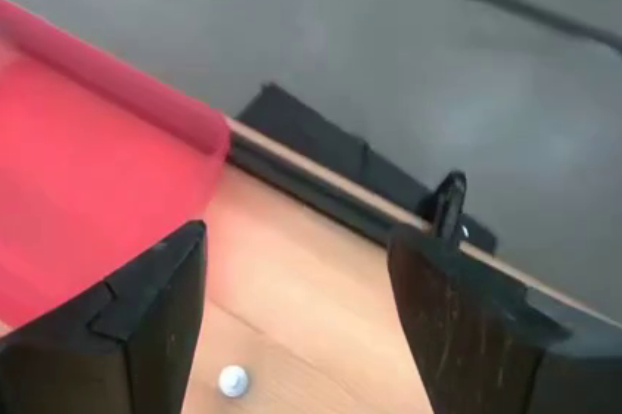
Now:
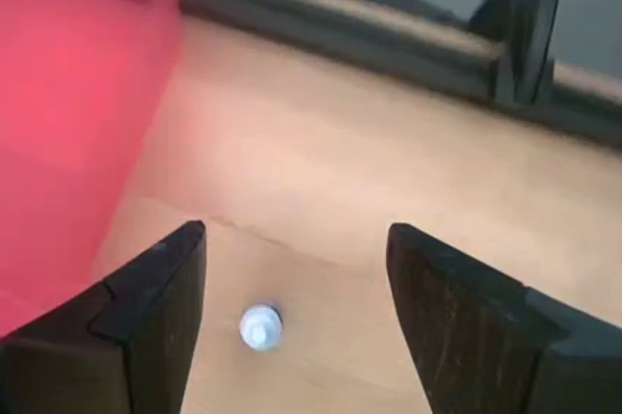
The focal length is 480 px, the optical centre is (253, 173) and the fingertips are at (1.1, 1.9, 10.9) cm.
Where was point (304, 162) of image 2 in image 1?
[288, 278]
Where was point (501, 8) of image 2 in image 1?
[434, 201]
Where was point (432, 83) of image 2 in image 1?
[383, 240]
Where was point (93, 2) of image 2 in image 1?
[173, 145]
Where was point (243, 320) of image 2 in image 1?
[222, 373]
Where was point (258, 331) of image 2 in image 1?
[231, 382]
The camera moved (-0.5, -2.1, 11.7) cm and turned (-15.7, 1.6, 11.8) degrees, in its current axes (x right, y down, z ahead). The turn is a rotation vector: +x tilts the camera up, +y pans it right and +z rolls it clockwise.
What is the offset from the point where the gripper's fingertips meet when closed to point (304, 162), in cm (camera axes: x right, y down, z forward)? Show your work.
In image 1: (288, 278)
Lens distortion: small
With the camera's turn undone = (288, 278) rotated by (15.7, -1.6, -11.8) degrees = (281, 138)
Parallax in y = 138 - 162 = -24 px
Pixels from centre = 138 - 173 = -35 px
Depth = (focal length * move down - pixels from centre * move ahead) / parallax = (480 * (-2.1) - (-35) * 11.7) / (-24) = (-1008 - (-409.5)) / (-24) = -598.5 / (-24) = 24.9 cm
Right of the camera = (x - centre x) * depth / focal length = (304 - 253) * 24.9 / 480 = 2.6 cm
Down from the camera = (y - centre y) * depth / focal length = (162 - 173) * 24.9 / 480 = -0.6 cm
From the fingertips = (right, down, depth) - fingertips = (2.6, -0.6, 24.9) - (1.1, 1.9, 10.9) = (1.5, -2.5, 14.0) cm
Would the fingertips close on that exact spot? no
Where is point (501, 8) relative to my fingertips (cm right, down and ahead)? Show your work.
In image 1: (434, 201)
Lens distortion: small
With the camera's turn undone = (434, 201) rotated by (15.7, -1.6, -11.8) degrees = (413, 31)
Parallax in x = 413 - 501 = -88 px
Pixels from centre = 413 - 253 = 160 px
Depth = (focal length * move right - pixels from centre * move ahead) / parallax = (480 * (-0.5) - 160 * 11.7) / (-88) = (-240 - 1872) / (-88) = -2112 / (-88) = 24.0 cm
Right of the camera ~ 12.5 cm
Down from the camera ~ -8.4 cm
From the fingertips = (right, down, depth) - fingertips = (12.5, -8.4, 24.0) - (1.1, 1.9, 10.9) = (11.4, -10.3, 13.1) cm
Would the fingertips close on that exact spot? no
